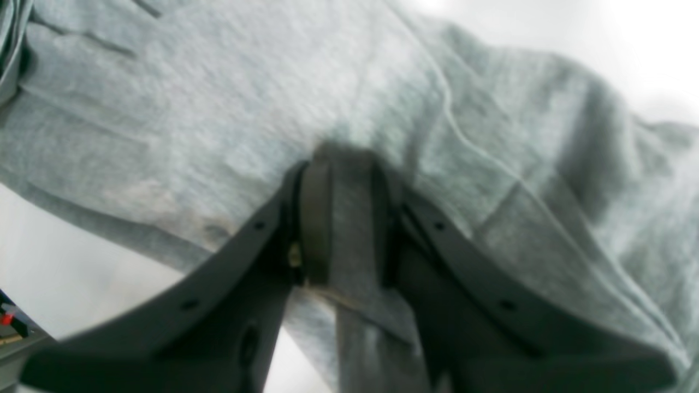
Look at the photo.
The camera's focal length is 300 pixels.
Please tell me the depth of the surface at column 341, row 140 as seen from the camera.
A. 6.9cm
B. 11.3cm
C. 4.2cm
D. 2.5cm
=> B. 11.3cm
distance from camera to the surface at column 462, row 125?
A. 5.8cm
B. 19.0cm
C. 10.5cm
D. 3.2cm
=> C. 10.5cm
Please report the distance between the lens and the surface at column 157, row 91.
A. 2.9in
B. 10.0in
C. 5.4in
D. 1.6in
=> C. 5.4in
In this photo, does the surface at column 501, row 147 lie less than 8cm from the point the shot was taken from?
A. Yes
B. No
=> B. No
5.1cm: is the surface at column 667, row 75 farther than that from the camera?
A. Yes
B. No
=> A. Yes
